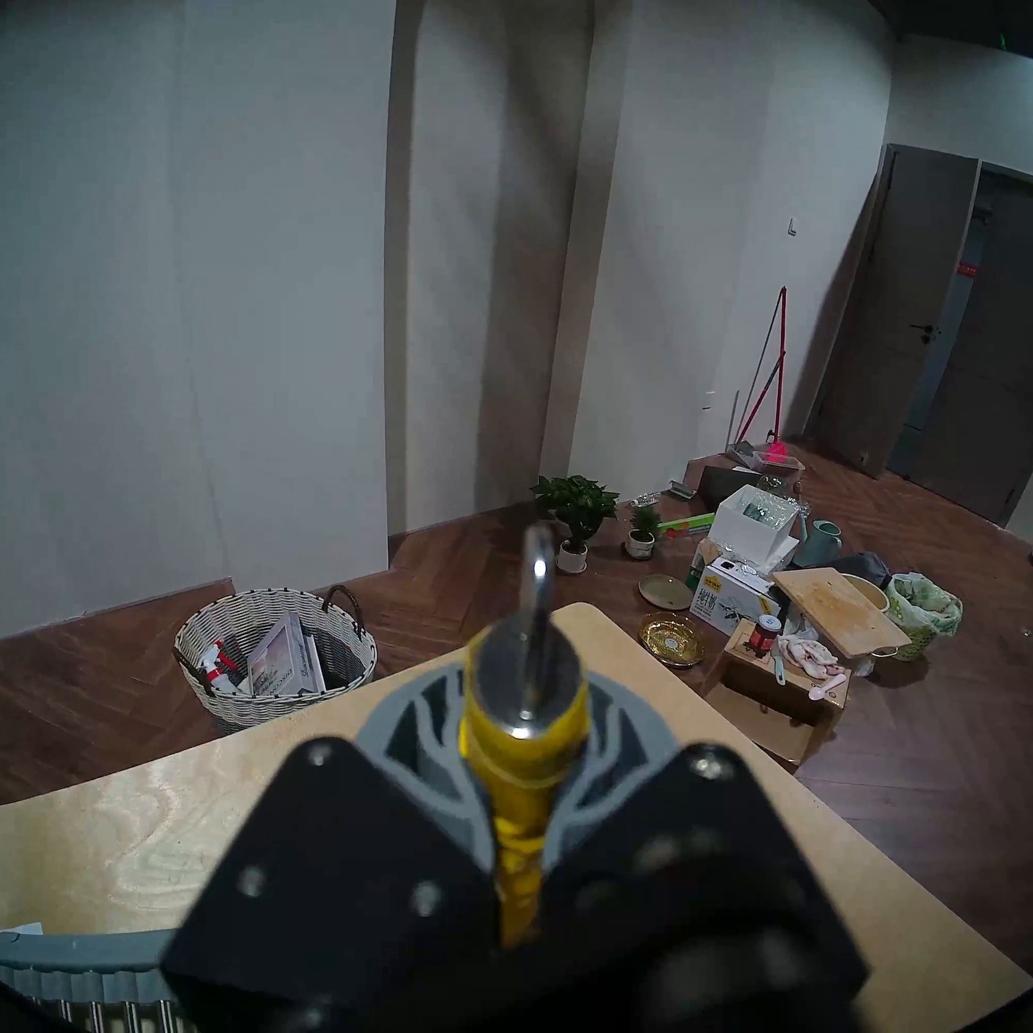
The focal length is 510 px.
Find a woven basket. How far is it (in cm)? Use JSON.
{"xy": [247, 615], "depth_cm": 110.4}
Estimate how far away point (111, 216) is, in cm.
100.9
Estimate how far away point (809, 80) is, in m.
2.097
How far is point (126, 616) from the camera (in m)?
1.406
